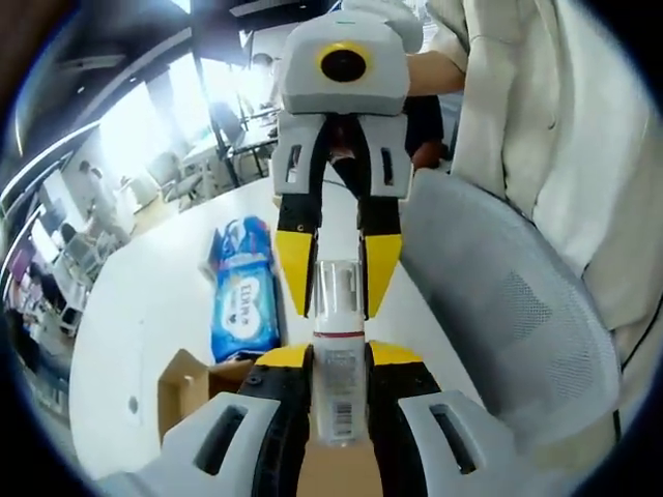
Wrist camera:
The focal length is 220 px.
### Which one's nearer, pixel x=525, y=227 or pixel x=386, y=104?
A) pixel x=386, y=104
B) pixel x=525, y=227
A

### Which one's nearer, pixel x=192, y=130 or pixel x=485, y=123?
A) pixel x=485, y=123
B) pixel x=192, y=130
A

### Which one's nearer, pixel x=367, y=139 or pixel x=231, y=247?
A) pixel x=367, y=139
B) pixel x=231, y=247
A

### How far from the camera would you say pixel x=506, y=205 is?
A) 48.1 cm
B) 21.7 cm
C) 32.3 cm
B

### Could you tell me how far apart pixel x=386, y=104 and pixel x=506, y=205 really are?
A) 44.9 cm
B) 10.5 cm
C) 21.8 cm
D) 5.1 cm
C

